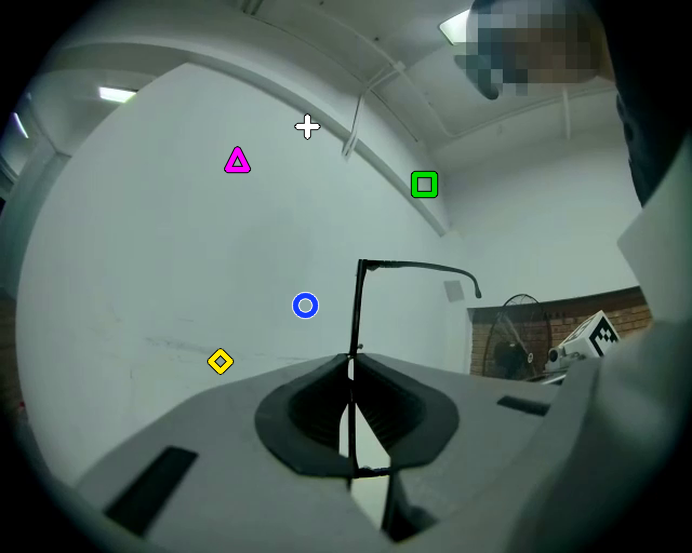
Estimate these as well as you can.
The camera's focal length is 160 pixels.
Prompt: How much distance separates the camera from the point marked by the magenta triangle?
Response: ~16 inches.

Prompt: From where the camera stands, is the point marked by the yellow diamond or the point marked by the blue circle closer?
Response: The point marked by the yellow diamond.

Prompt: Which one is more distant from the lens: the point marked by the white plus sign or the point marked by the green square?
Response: The point marked by the green square.

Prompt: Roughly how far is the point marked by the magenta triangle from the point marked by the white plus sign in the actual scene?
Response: ~17 inches.

